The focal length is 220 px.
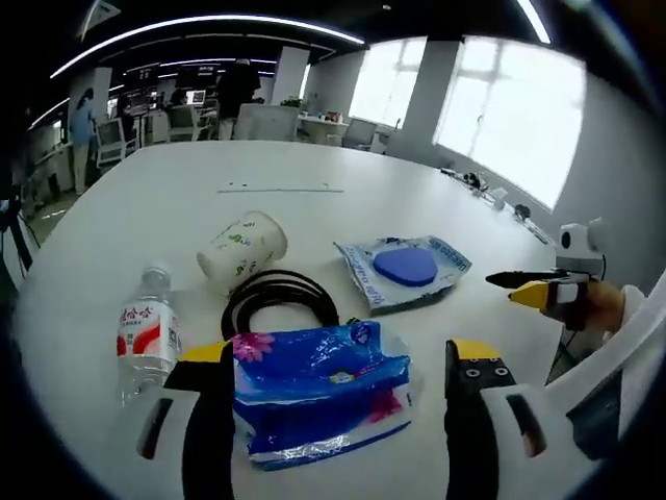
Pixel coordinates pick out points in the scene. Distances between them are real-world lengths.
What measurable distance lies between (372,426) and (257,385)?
0.314ft

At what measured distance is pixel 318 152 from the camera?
0.84m

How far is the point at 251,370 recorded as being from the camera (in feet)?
0.44

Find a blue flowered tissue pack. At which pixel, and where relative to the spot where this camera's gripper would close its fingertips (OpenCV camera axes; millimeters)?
[317, 392], offset (-12, 47, 0)

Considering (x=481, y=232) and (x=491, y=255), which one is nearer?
(x=491, y=255)

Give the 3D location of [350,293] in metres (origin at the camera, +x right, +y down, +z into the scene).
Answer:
(0.012, 0.054, 0.255)

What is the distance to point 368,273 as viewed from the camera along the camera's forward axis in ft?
0.90

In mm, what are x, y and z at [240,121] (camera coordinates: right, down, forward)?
(-715, -911, 1281)

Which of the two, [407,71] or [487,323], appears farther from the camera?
[407,71]

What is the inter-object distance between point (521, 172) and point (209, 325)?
2558mm

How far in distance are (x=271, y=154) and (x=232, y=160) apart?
0.508 ft

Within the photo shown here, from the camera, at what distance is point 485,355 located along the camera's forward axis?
3.11 inches

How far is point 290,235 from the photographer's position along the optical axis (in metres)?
0.32

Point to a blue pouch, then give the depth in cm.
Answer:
(404, 268), 29.4 cm

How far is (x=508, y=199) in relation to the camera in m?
1.72

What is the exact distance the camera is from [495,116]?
5.435 feet

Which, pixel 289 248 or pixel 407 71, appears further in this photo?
pixel 407 71

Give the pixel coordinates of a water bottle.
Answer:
[145,333]

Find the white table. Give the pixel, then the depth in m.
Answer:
(156, 198), 0.320 m

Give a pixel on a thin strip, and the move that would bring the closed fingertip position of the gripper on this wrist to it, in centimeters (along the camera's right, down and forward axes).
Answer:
(279, 191), offset (-12.6, -17.0, 32.1)

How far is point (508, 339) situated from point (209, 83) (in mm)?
3746

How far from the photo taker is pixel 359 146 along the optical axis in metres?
2.90

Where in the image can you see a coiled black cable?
(279,296)
